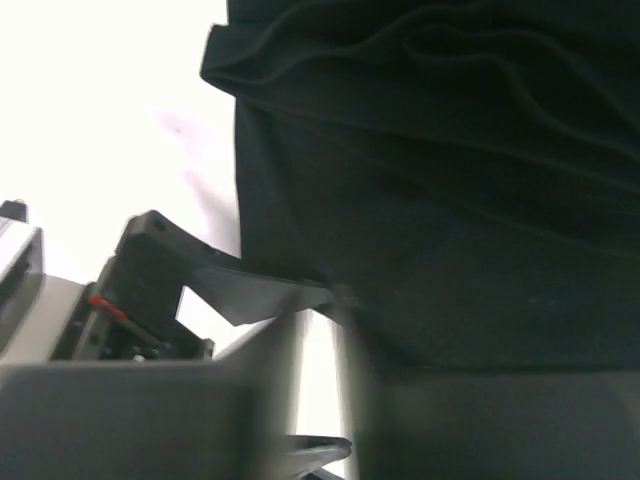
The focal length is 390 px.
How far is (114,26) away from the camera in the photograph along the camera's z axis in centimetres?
23.3

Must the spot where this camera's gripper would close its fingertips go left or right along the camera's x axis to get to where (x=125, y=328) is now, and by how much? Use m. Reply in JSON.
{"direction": "left", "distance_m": 0.095}

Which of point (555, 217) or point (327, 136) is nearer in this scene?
point (555, 217)

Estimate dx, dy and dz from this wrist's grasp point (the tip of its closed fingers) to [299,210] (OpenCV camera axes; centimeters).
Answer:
(-1.0, -3.6, 6.1)

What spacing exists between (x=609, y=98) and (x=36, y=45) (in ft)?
1.126

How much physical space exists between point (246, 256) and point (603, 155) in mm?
185

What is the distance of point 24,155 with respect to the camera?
1.150 ft

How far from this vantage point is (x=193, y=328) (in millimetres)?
346

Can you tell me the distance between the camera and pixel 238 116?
0.203 meters

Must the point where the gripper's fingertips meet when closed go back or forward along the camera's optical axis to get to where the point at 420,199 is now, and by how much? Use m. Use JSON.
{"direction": "forward", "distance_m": 0.028}

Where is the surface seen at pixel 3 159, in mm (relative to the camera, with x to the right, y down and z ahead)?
(-305, -83, 371)

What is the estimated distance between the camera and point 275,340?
90 millimetres

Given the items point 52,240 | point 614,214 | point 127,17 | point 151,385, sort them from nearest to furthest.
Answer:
point 151,385
point 614,214
point 127,17
point 52,240

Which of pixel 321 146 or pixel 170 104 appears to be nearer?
pixel 321 146

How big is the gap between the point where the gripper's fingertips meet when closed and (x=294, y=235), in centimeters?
7.4

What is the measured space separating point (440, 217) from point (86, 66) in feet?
0.827

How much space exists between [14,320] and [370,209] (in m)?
0.162

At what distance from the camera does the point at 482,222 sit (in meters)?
0.169

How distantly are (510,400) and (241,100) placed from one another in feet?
0.586

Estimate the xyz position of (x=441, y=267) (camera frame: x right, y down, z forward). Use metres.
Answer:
(0.057, 0.011, 0.186)

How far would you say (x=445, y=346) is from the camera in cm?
20.4

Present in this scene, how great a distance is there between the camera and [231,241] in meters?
0.276

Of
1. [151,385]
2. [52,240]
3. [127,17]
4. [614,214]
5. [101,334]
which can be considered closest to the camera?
[151,385]

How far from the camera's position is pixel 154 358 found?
20.9 cm

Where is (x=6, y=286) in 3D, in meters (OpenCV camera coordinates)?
(-0.115, 0.015, 0.141)

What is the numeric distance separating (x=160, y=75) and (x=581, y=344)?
0.874ft

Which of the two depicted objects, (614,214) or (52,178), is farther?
(52,178)
